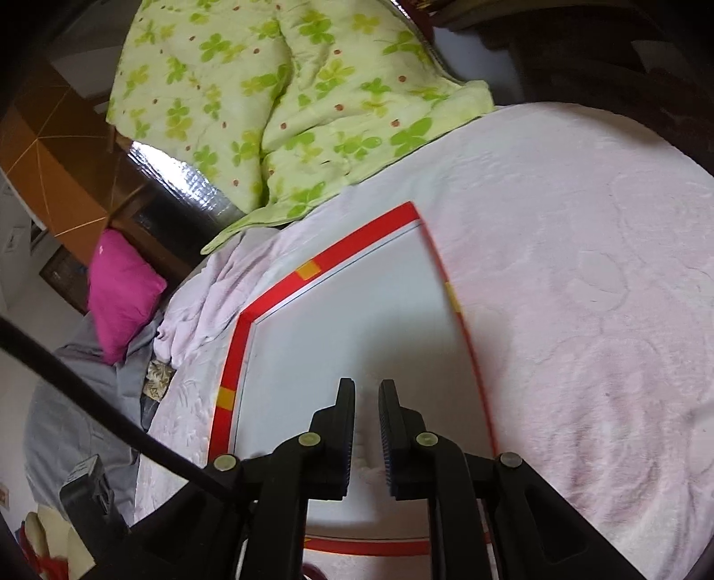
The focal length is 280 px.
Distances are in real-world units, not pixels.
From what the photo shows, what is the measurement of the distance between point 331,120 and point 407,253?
51.5 cm

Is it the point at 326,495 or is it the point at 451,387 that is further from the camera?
the point at 451,387

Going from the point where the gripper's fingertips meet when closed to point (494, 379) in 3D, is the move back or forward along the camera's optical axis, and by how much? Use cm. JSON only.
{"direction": "forward", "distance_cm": 2.2}

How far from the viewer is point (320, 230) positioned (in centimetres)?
43.9

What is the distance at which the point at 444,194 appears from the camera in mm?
286

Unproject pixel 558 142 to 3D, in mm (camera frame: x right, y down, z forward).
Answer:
(238, -209, 219)

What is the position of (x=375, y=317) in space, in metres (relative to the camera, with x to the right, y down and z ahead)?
(0.012, 0.003, 0.230)

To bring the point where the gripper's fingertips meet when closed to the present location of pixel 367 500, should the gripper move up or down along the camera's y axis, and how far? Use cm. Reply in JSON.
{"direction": "down", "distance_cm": 8.3}

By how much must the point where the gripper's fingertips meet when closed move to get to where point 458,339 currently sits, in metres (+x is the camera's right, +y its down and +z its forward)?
(0.063, -0.020, 0.045)

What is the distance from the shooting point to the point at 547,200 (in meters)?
0.193

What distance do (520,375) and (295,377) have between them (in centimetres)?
19.3

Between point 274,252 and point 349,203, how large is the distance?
0.607 feet

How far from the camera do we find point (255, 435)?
0.241 meters

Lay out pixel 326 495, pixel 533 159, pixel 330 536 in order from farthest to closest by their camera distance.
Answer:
pixel 533 159
pixel 330 536
pixel 326 495

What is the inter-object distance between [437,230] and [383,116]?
439 mm

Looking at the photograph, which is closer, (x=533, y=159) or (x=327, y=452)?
(x=327, y=452)

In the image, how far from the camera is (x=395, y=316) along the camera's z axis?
21.8 centimetres

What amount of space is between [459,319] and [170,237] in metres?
1.048

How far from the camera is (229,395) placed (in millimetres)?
290

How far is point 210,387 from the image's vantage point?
0.366m

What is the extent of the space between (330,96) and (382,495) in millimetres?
744

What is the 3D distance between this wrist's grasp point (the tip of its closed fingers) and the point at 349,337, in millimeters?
109

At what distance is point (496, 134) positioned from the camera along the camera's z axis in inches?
11.92

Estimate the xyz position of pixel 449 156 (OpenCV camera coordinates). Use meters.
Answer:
(0.127, -0.231, 0.339)

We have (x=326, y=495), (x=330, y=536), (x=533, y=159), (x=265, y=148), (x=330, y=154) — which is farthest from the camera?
(x=265, y=148)

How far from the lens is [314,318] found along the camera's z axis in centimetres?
28.2
